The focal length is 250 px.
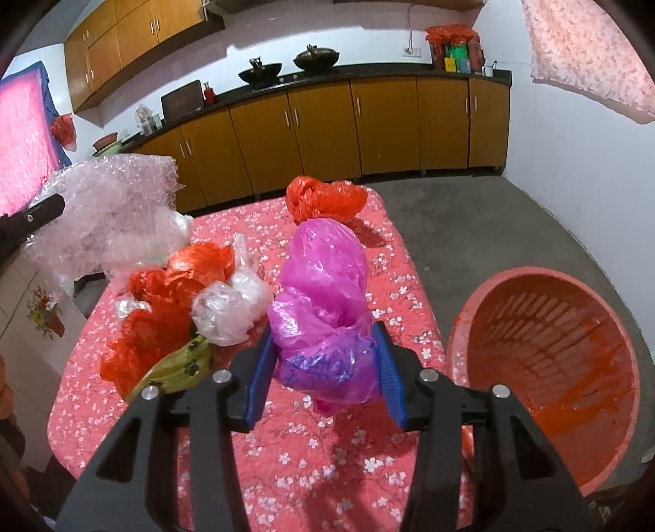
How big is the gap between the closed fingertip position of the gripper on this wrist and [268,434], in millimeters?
113

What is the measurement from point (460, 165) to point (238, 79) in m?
1.860

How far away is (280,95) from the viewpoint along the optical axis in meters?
1.242

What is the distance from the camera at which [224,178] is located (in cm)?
158.3

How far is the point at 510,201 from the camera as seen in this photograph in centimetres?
127.1

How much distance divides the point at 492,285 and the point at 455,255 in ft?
2.865

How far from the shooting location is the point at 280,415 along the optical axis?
0.177 m

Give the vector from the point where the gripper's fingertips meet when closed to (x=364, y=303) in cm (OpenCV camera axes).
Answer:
(1.9, -1.8, 0.2)

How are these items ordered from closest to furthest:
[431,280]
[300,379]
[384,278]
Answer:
1. [300,379]
2. [384,278]
3. [431,280]

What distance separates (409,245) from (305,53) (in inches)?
54.47

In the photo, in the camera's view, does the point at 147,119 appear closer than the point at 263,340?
No

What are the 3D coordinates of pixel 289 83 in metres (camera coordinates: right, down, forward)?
(-0.222, -1.098, 1.195)

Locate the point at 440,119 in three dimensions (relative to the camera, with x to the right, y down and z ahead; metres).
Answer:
(0.744, -0.965, 1.309)

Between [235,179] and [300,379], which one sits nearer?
[300,379]

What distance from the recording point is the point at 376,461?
0.138 meters

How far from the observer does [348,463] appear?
14.0 cm

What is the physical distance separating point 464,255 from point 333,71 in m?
1.593

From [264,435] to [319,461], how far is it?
0.049 meters

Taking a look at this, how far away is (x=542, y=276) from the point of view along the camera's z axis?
229 mm

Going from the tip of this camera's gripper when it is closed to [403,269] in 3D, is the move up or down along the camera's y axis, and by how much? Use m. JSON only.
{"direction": "up", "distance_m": 0.035}

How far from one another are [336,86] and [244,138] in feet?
2.184

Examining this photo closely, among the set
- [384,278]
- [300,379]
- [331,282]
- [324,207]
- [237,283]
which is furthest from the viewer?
[324,207]

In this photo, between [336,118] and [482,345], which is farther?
[336,118]

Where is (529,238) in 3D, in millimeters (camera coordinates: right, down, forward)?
(1059, -152, 993)

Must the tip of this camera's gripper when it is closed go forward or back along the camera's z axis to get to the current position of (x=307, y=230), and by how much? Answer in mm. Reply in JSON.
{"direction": "forward", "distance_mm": 22}

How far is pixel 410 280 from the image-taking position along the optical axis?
10.66 inches

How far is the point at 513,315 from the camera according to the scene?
0.271 meters
